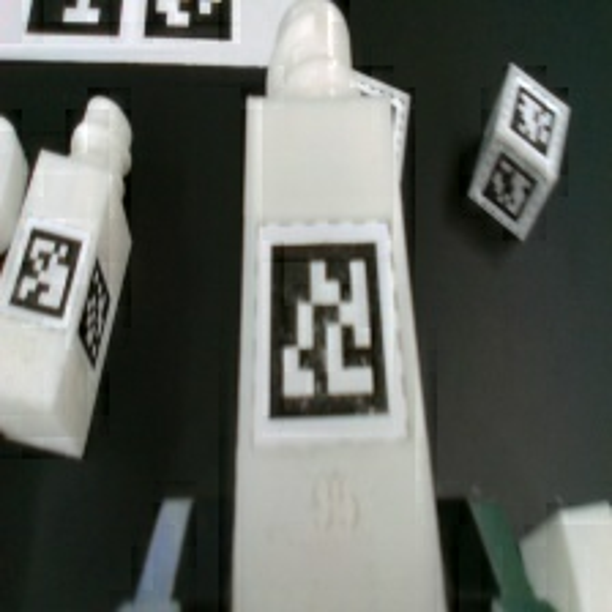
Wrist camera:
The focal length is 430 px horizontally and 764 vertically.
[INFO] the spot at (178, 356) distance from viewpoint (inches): 7.3
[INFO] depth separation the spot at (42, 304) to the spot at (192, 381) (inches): 1.1
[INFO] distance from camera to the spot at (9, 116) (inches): 8.3
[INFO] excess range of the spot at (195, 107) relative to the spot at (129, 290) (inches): 1.2
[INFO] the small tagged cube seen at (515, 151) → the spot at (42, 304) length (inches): 7.9
